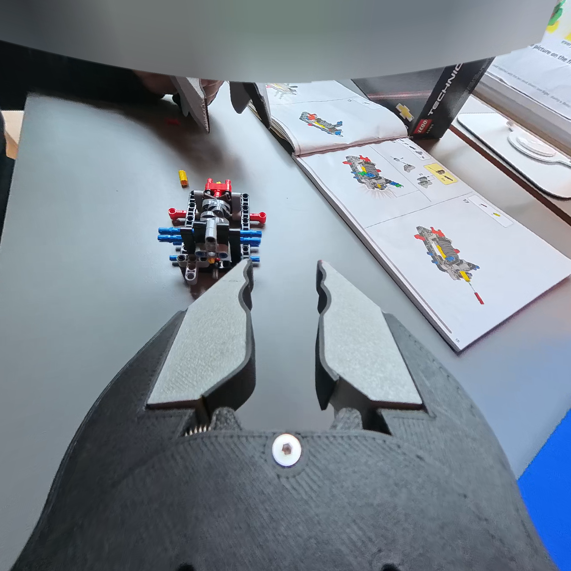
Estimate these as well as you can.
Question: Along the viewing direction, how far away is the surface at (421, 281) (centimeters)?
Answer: approximately 21.8 centimeters

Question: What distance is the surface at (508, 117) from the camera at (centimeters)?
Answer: approximately 32.1 centimeters

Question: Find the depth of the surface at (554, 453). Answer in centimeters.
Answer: approximately 14.7 centimeters

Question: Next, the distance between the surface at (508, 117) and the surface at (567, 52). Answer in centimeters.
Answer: approximately 7.0 centimeters

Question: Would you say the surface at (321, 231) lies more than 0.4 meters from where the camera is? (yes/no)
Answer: no

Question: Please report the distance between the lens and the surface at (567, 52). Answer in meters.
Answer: approximately 0.280 meters

